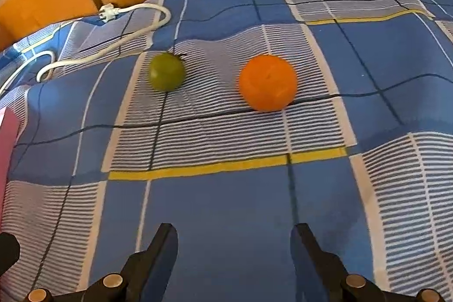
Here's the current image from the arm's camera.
> Seen from the camera, in which direction would pushing the orange at (266,78) sideways first bring it nearer to the green fruit at (168,70): left or right?
left
> Suppose a bug flipped the camera feed horizontally. Would the green fruit at (168,70) then show up to the right or left of the orange at (266,78)?
right
